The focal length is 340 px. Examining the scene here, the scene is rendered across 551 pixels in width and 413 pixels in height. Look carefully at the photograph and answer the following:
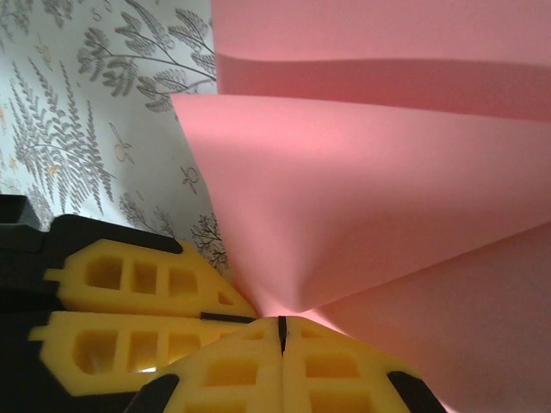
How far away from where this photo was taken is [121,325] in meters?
0.089

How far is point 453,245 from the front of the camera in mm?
69

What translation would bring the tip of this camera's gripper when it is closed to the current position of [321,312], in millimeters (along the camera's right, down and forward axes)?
(12, -4, 6)

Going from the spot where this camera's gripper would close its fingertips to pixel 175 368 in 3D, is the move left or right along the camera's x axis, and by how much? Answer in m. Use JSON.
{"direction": "left", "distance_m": 0.021}

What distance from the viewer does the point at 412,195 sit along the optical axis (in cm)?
7.0

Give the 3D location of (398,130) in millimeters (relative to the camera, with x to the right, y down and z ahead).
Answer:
(24, -15, 68)

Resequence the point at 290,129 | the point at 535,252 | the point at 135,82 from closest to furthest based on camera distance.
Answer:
the point at 535,252 → the point at 290,129 → the point at 135,82

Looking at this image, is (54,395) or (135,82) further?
(135,82)

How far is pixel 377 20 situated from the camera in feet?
0.218

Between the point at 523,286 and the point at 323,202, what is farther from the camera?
the point at 323,202

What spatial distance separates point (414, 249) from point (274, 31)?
0.202 feet

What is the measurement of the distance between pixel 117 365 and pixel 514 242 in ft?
0.304

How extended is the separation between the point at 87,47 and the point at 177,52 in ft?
0.210

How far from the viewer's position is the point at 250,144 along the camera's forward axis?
9.4cm

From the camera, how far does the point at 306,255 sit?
0.092 metres

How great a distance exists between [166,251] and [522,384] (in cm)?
9.9

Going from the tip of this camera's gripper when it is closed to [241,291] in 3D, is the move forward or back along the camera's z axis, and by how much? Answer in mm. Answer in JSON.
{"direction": "forward", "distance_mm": 26}

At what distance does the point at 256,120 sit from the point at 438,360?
0.248 feet

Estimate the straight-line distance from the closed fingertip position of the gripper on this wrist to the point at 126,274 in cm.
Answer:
4.9

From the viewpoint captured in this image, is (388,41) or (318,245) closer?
(388,41)

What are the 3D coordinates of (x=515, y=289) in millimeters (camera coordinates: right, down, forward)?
(46, 16, 65)

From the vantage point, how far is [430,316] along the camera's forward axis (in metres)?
0.078

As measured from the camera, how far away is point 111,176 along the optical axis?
16.4 centimetres

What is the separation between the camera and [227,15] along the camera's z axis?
90 millimetres

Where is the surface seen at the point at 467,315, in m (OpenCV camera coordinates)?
(0.041, 0.024, 0.073)

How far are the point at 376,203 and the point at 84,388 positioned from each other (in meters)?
0.079

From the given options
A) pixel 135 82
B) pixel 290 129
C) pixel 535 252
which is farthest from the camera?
pixel 135 82
